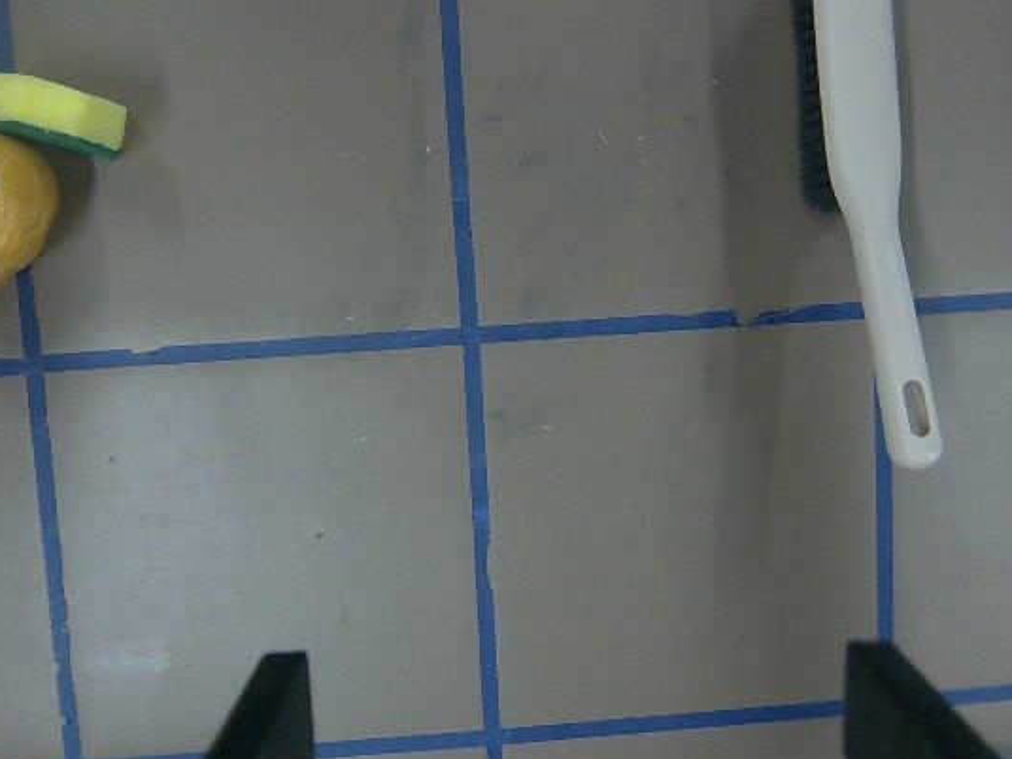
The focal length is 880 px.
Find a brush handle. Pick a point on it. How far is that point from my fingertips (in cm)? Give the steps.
Where the fingertips would meet: at (571, 666), depth ~ 16.0 cm
Brush handle: at (903, 376), depth ~ 42.4 cm
Forward = object depth - fingertip depth = 42.4 - 16.0 = 26.4 cm
Right of the fingertips ~ 18.1 cm
Down from the fingertips ~ -4.5 cm
Distance = sqrt(forward**2 + right**2 + down**2) = sqrt(26.4**2 + 18.1**2 + (-4.5)**2) = 32.3 cm
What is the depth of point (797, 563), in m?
0.517
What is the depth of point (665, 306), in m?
0.499
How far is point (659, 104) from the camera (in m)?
0.488
